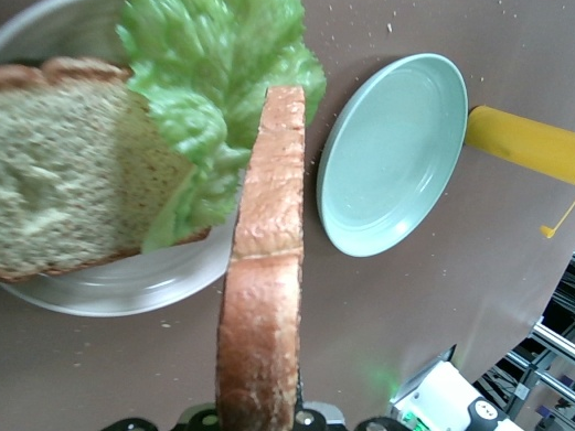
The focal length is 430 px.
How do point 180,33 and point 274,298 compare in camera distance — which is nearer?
point 274,298

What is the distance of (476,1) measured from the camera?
1.352 feet

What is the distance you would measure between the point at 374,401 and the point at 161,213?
2.028ft

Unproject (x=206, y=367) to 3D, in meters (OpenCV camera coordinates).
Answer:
(-0.076, 0.144, 0.403)

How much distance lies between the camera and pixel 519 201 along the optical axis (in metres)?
0.73

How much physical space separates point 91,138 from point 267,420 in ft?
0.57

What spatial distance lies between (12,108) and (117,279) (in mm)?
139

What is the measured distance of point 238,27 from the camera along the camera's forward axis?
23.7 centimetres

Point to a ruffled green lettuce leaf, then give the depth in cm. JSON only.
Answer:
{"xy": [208, 64], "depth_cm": 23.7}

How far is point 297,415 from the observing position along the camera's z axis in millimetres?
116

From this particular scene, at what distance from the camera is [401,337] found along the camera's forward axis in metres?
0.68

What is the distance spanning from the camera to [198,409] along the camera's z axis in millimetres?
124

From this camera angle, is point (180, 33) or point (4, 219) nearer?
point (4, 219)

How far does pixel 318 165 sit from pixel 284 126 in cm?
24.3

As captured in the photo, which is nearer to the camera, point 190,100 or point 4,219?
point 4,219

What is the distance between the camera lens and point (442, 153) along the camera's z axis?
1.537 feet

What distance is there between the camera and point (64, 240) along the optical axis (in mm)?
225

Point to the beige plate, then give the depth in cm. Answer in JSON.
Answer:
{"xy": [103, 291], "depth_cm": 27.9}

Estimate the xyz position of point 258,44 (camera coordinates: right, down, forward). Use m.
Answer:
(-0.016, -0.097, 0.245)
